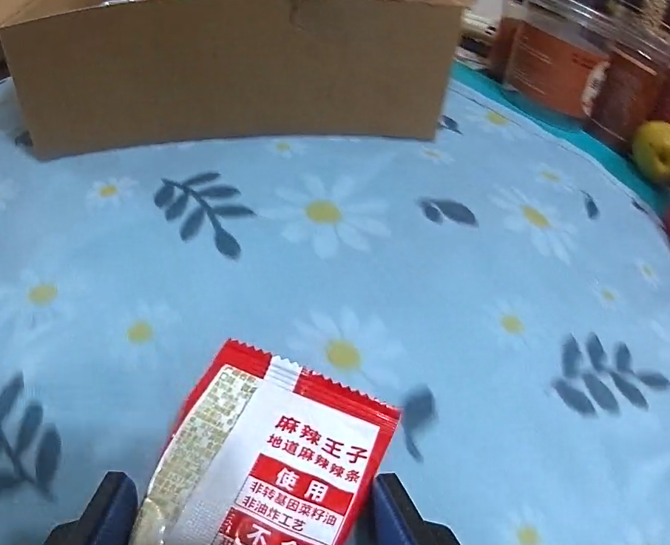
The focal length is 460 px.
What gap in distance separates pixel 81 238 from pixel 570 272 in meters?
0.21

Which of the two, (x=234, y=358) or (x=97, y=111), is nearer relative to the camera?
(x=234, y=358)

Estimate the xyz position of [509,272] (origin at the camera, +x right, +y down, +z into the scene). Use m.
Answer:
(0.074, -0.003, 0.184)

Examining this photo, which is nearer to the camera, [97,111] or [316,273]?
[316,273]

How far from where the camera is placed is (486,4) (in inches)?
18.90

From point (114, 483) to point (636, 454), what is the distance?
17.0 cm

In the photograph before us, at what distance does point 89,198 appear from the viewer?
0.19 meters

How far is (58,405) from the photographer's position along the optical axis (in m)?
0.12

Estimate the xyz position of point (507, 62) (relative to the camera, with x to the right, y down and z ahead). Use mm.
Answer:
(167, -201, 376)

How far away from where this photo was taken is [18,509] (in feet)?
0.30

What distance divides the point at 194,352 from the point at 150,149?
13.5cm

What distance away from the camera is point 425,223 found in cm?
19.8

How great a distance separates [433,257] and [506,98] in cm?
24.9

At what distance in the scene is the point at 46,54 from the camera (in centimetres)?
16.7

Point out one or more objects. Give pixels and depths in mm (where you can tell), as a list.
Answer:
- cardboard box (233, 55): 194 mm
- green fruit (660, 149)

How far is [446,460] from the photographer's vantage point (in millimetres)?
123

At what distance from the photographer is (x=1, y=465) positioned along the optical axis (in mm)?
98

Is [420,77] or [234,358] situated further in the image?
[420,77]
